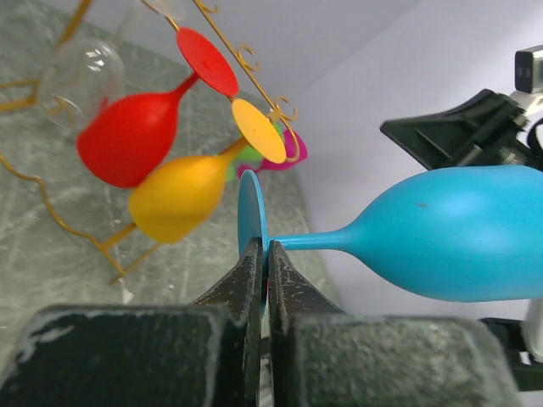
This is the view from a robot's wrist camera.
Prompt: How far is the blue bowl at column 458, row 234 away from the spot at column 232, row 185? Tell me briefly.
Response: Best guess: 675mm.

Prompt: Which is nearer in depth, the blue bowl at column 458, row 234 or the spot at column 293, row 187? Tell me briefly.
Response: Going with the blue bowl at column 458, row 234.

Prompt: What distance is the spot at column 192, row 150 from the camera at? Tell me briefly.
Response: 751mm.

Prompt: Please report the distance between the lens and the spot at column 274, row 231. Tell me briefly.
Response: Approximately 849mm.

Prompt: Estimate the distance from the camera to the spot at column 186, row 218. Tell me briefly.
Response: Close to 353mm.

